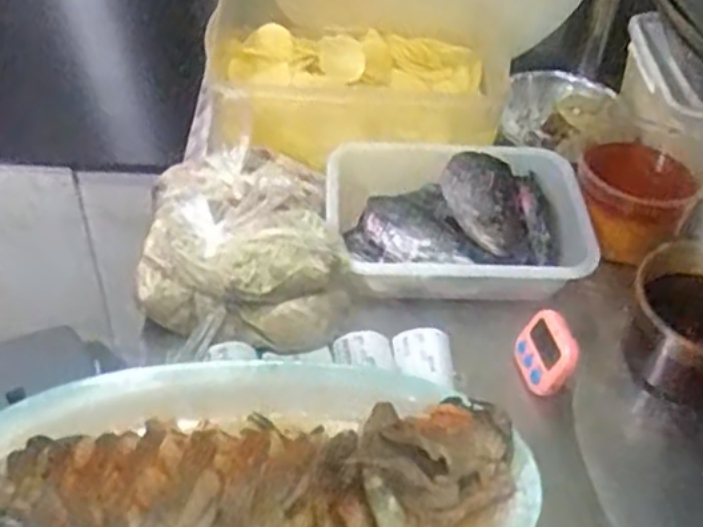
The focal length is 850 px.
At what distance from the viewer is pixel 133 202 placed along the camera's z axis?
1.291 meters

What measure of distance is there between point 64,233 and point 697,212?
3.119ft

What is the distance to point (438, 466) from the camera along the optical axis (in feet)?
1.943

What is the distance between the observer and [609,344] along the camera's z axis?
756 mm

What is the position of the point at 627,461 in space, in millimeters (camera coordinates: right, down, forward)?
(229, 164, 698)

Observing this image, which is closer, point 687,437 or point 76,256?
point 687,437

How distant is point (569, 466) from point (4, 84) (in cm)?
103.9

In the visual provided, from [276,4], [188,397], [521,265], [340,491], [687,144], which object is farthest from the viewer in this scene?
[276,4]

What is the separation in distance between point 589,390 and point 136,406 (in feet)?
1.249

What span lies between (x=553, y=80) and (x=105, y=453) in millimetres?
691

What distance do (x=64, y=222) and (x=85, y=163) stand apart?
4.21 inches

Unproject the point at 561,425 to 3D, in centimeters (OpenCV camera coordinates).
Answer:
(17.4, 13.4, 70.1)

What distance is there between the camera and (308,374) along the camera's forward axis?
0.702 metres

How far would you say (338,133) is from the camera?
34.85 inches

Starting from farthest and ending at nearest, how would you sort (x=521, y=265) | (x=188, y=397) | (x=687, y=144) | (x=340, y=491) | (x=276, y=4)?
1. (x=276, y=4)
2. (x=687, y=144)
3. (x=521, y=265)
4. (x=188, y=397)
5. (x=340, y=491)

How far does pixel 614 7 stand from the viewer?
110.2cm

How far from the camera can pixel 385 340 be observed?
760mm

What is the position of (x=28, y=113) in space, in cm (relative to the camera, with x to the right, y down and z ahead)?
(-49.1, -22.9, 132.1)

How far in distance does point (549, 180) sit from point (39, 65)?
85.2 centimetres

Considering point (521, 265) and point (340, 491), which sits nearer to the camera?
point (340, 491)

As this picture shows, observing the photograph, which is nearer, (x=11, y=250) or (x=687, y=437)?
(x=687, y=437)

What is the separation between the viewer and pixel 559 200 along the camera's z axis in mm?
840

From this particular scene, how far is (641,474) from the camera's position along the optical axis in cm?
68.9
